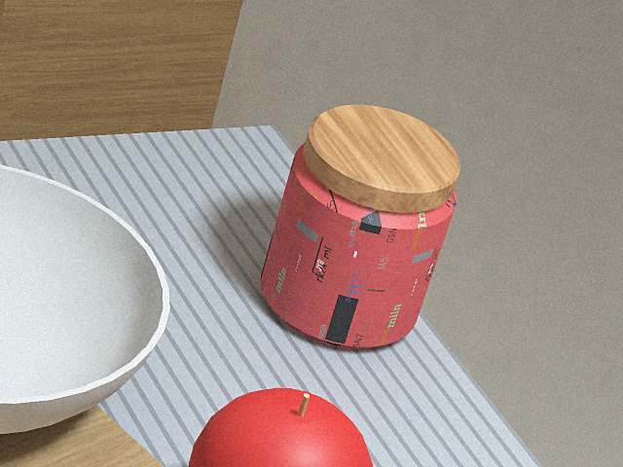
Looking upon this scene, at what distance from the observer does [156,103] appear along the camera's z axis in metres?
2.360

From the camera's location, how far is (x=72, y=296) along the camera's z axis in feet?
2.922

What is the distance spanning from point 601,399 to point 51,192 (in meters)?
1.410

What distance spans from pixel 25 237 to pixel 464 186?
167.0 cm

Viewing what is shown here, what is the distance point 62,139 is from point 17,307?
16.2 cm

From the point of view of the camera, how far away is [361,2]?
9.556 ft

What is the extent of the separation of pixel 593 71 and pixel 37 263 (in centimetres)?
209.9

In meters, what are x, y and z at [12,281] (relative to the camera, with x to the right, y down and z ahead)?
(-0.139, 0.022, 0.898)

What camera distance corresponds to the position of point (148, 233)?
0.976 meters

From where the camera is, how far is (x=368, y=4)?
2913 millimetres

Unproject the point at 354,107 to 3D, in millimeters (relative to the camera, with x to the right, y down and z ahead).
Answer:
(21, -61, 934)

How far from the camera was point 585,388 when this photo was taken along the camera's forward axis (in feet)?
7.311

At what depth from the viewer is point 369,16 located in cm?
288.1

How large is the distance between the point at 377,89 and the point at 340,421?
1944 millimetres

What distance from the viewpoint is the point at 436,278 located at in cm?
234.2

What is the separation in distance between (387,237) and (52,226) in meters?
0.157

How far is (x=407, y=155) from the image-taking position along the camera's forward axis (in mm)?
909

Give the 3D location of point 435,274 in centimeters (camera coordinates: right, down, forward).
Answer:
(15.1, 5.0, 234.9)
